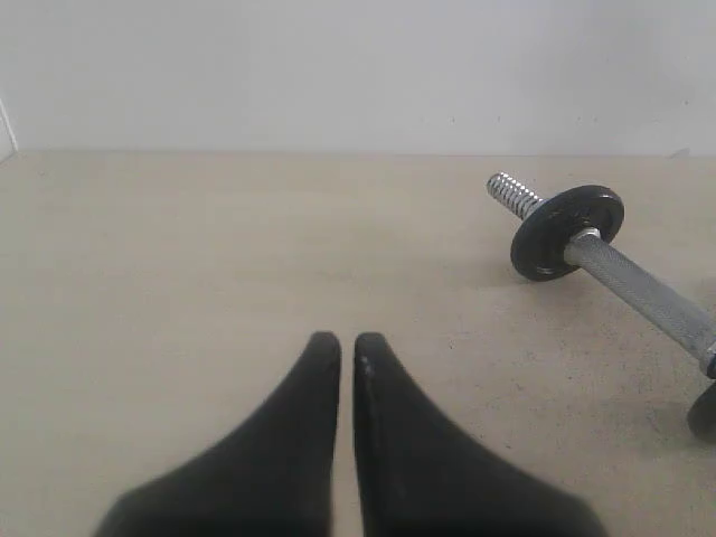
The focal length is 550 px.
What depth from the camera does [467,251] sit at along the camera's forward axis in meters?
0.50

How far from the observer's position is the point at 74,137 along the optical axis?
67.9 cm

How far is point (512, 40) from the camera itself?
596 millimetres

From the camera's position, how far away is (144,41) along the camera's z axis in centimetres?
60.8

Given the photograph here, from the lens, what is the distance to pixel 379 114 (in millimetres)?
653

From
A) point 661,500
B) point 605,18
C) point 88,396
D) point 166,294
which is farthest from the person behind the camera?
point 605,18

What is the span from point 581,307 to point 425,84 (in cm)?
31.8

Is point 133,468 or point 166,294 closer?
point 133,468

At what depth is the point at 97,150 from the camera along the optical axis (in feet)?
2.27

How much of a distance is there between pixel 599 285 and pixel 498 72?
0.925 ft

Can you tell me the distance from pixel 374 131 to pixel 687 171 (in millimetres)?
359

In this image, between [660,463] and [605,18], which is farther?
[605,18]

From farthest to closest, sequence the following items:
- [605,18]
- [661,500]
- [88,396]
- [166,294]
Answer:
[605,18], [166,294], [88,396], [661,500]

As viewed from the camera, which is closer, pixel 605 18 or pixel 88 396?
pixel 88 396

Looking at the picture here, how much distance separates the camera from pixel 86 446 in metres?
0.33

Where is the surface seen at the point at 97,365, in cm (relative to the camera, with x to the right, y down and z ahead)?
(-17.7, 8.3, 38.1)

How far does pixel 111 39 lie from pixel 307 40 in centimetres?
21.5

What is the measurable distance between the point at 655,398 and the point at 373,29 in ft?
1.45

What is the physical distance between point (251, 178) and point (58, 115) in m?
0.25

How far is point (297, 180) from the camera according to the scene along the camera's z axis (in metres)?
0.63

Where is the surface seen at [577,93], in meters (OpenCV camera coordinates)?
(0.252, -0.171, 0.630)

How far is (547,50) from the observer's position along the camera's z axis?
1.973 ft

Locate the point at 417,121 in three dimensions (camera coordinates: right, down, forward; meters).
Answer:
(0.074, -0.146, 0.657)
